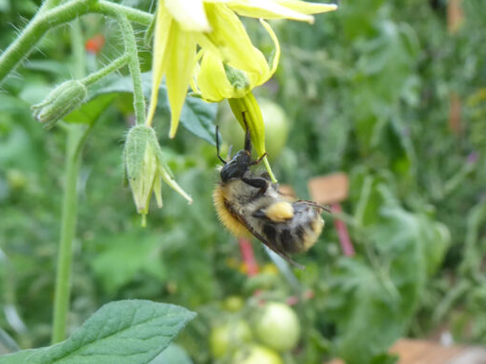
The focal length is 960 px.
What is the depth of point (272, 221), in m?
0.16
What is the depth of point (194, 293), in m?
0.28
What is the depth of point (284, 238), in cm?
16.4
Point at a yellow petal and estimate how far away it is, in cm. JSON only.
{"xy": [159, 52], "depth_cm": 12.2}
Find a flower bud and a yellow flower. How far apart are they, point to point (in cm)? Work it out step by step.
Flower bud: pixel (146, 168), depth ≈ 14.0 cm
Yellow flower: pixel (210, 31), depth ≈ 12.3 cm
Difference across the image ≈ 2.0 cm
Depth difference = 14.0 − 12.3 = 1.7 cm
Total distance = √(difference across the image² + depth difference²) = √(2.0² + 1.7²) = 2.6 cm
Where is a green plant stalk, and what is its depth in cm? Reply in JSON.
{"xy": [67, 230], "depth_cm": 19.2}
